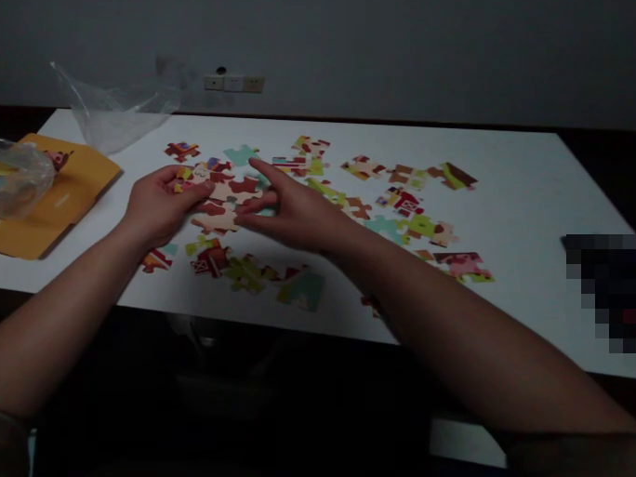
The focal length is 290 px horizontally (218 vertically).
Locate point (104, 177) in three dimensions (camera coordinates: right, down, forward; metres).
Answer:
(-0.297, -0.113, 0.336)

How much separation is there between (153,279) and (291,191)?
0.218 meters

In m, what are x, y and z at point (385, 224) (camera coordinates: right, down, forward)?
(0.083, -0.028, 0.451)

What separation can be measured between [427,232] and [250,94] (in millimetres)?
1148

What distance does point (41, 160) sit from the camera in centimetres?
17.9

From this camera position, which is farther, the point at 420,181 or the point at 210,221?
the point at 420,181

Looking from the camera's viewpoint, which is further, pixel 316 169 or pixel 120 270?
pixel 316 169

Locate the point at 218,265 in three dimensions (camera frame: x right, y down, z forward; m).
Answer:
(-0.119, 0.048, 0.354)

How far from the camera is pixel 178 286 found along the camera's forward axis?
0.329 metres

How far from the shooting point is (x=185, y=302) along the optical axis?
12.81 inches

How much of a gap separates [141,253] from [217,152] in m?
0.256

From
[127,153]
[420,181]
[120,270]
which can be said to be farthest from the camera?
[420,181]

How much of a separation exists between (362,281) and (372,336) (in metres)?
0.076

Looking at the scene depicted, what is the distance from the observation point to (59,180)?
0.917 ft

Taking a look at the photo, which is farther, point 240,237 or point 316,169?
point 316,169

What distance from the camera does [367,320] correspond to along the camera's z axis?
384mm

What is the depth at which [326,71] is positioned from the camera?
117.0 cm

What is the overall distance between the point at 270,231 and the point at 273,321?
0.133 metres

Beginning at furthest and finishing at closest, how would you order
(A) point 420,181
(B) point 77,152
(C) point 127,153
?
(A) point 420,181 > (C) point 127,153 > (B) point 77,152

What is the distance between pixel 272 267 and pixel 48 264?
0.978 ft

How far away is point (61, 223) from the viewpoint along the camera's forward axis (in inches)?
11.16

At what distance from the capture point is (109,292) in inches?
10.46

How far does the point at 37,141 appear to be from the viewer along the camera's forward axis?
28.8 cm
